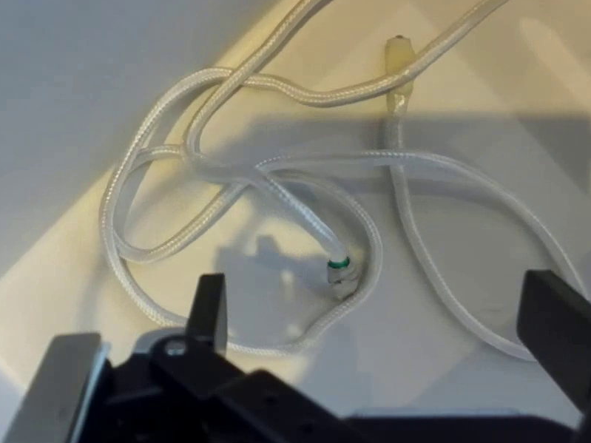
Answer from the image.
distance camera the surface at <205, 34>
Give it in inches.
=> 10
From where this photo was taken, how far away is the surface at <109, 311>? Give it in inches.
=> 11
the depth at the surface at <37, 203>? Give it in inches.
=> 10
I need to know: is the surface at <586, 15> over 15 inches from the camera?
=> no
